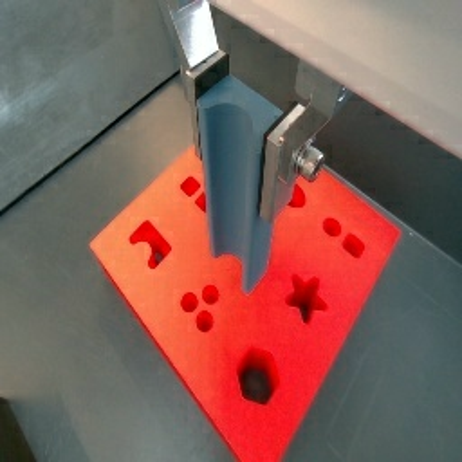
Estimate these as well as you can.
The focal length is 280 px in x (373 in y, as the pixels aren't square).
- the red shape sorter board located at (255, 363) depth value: 25.9 cm
